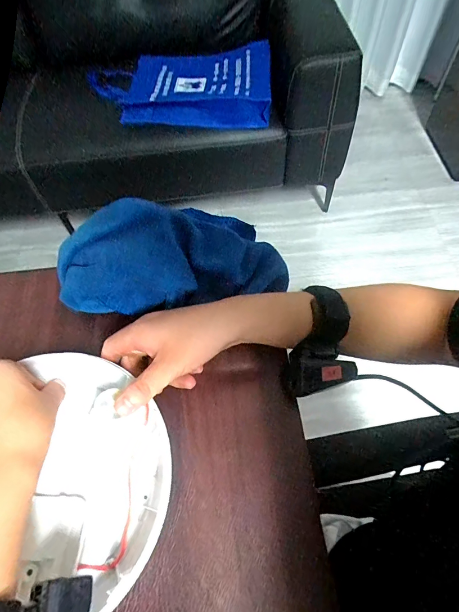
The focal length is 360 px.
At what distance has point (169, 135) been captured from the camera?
1.27 meters

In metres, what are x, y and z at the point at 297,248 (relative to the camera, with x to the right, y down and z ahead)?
(0.274, -0.231, 1.460)

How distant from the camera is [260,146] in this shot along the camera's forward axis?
50.30 inches

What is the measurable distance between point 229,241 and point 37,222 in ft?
4.83

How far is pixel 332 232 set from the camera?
57.52 inches

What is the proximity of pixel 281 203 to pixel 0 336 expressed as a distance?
1283mm

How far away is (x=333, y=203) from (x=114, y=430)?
1.44 meters

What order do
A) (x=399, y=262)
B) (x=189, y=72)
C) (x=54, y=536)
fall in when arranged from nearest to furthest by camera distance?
(x=54, y=536), (x=189, y=72), (x=399, y=262)

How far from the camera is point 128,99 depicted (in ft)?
4.15

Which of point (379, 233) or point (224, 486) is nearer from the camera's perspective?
point (224, 486)

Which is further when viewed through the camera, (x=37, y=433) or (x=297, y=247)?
(x=297, y=247)

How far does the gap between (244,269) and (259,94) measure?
107.6 cm

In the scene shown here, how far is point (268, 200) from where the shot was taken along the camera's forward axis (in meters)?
1.49

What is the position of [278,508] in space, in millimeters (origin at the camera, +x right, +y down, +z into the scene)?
(39, 162, 292)

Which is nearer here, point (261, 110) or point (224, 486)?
point (224, 486)

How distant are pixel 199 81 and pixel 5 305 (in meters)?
1.11

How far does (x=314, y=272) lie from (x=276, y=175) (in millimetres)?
439

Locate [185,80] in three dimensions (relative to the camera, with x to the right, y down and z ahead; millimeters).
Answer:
(-149, -761, 1226)

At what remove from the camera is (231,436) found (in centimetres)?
32.2

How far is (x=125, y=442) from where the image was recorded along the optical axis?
31.1 cm

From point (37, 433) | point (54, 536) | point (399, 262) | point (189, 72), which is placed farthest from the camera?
point (399, 262)

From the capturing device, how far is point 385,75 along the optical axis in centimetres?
182.9

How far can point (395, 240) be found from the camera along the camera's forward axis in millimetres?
1453
